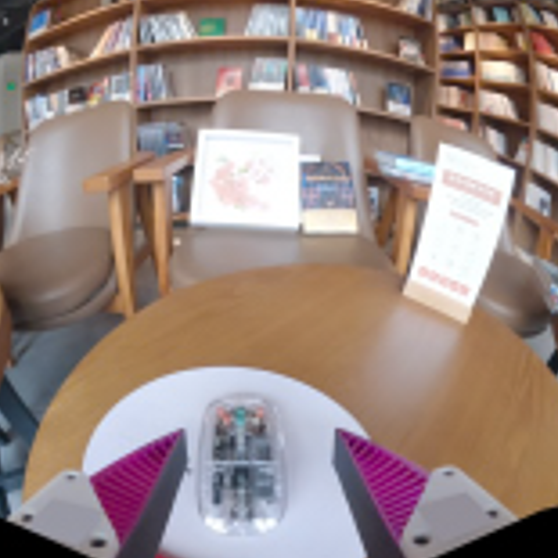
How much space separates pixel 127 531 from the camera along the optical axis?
0.061 m

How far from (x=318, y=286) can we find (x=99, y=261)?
1.801 feet

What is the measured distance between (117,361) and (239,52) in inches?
80.05

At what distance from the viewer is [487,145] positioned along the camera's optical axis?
95.7cm

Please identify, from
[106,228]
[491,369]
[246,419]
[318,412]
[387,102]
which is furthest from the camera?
[387,102]

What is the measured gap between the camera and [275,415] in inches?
8.82

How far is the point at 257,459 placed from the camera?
0.187m

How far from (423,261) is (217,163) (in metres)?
0.651

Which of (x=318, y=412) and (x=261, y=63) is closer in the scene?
(x=318, y=412)

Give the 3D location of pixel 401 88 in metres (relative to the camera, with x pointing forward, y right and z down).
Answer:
(1.622, 0.787, -1.245)

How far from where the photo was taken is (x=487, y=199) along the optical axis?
322mm

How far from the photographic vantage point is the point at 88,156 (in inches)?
32.82

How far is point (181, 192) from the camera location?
1.844 meters

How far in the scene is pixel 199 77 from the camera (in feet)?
5.494

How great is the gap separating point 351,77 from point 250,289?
1.695m

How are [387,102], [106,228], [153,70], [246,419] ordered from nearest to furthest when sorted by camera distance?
[246,419] → [106,228] → [153,70] → [387,102]

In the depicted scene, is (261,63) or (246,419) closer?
(246,419)

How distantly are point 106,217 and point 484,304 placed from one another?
110.8 centimetres

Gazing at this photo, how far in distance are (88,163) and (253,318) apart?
870mm

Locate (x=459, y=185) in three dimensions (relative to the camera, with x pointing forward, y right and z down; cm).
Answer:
(34.0, 22.8, -12.5)

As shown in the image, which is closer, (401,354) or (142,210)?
(401,354)

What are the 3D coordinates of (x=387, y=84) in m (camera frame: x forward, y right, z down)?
(1.630, 0.692, -1.258)

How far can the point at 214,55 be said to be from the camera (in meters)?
1.600
